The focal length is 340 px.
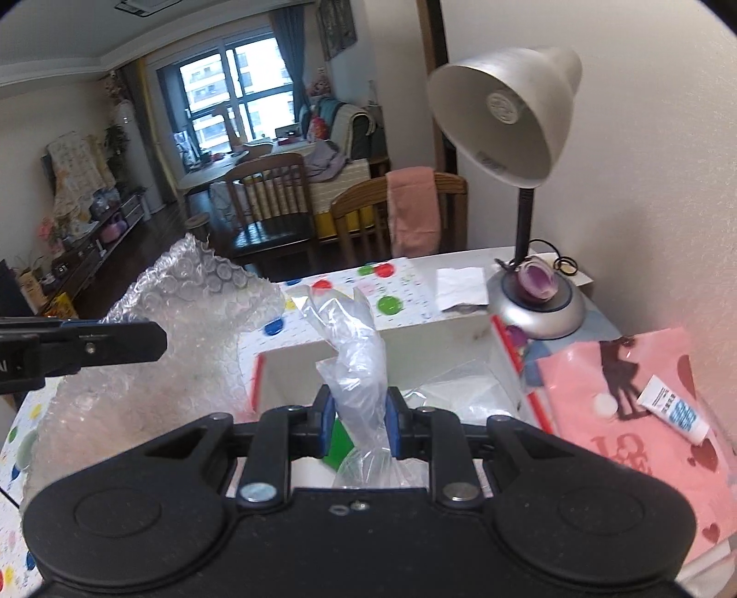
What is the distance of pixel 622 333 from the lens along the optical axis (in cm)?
48.5

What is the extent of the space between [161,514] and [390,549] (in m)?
0.038

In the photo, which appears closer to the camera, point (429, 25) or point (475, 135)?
point (475, 135)

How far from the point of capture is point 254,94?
3.871 metres

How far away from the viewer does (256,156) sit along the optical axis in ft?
12.253

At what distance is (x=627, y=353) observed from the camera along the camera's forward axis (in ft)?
1.210

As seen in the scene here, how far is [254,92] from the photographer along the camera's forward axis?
385.4 cm

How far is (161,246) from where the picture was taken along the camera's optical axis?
119.20 inches

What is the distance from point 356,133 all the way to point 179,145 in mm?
3639

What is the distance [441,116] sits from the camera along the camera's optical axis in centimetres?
30.5

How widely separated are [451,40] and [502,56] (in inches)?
32.00

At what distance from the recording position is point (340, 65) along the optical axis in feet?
8.445

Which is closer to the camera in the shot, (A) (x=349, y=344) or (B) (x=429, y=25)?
(A) (x=349, y=344)

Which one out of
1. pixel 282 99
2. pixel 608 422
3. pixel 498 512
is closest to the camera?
pixel 498 512

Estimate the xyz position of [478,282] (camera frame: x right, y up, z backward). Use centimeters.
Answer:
(20.6, 5.7, -58.3)

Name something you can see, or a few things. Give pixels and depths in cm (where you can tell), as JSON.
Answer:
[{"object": "clear plastic bag", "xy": [355, 340]}, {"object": "white tube", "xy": [673, 409]}, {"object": "green block", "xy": [339, 444]}, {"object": "grey desk lamp", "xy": [511, 138], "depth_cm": 28.3}]

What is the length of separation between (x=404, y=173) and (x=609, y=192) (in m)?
0.670

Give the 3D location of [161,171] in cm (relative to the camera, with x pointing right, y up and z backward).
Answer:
(-281.2, 201.3, -394.7)
